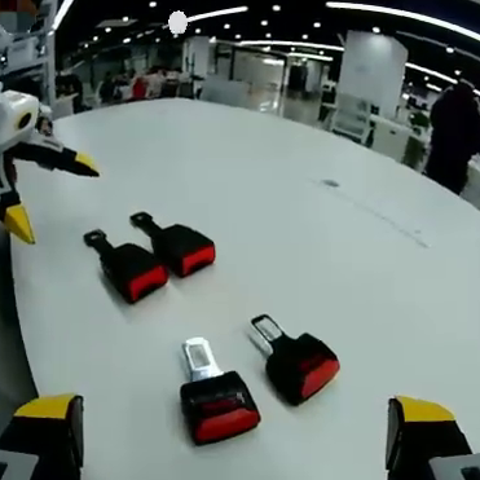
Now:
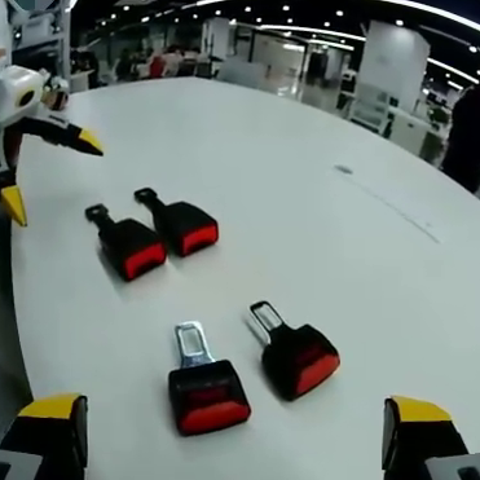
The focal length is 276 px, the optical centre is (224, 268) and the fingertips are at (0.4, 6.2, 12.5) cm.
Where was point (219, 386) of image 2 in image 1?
[229, 396]
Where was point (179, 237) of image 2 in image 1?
[178, 258]
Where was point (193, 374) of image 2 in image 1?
[203, 387]
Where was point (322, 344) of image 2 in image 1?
[323, 351]
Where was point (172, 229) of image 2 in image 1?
[171, 251]
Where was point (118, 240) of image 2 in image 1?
[119, 263]
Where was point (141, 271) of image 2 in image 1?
[144, 292]
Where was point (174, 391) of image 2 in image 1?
[187, 404]
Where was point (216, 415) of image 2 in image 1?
[228, 424]
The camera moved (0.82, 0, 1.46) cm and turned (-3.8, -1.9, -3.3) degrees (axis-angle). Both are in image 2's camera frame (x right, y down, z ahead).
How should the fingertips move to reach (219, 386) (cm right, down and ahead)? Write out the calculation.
Same point in image 1: (229, 396)
Lens distortion: large, but it has little effect on this depth
Corrected for the turn = (229, 396) rotated by (3.8, 1.9, 3.3) degrees = (231, 375)
Parallax in x = 231 - 219 = 12 px
Pixels from centre = 231 - 224 = 7 px
Depth = (focal length · move right - pixels from centre · move ahead) / parallax = (276 · 0.82 - 7 · 1.46) / 12 = (226.32 - 10.22) / 12 = 216.1 / 12 = 18.0 cm
Right of the camera ≈ -0.4 cm
Down from the camera ≈ 8.2 cm
Offset = (right, down, depth) - fingertips = (-0.4, 8.2, 18.0) - (0.4, 6.2, 12.5) = (-0.8, 2.0, 5.5) cm
Is that point where the fingertips would close? no
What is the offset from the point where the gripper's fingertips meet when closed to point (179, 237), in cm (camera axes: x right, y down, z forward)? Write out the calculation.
Same point in image 1: (178, 258)
Lens distortion: small
Corrected for the turn = (178, 258) rotated by (3.8, 1.9, 3.3) degrees = (188, 237)
Parallax in x = 188 - 179 = 9 px, too small to triangulate
Depth by eye ≈ 28.0 cm
Right of the camera = (x - centre x) · depth / focal length = (179 - 224) · 28.0 / 276 = -4.6 cm
Down from the camera = (y - centre y) · depth / focal length = (237 - 268) · 28.0 / 276 = -3.1 cm
Offset = (right, down, depth) - fingertips = (-4.6, -3.1, 28.0) - (0.4, 6.2, 12.5) = (-5.0, -9.3, 15.5) cm
Is that point where the fingertips would close? no
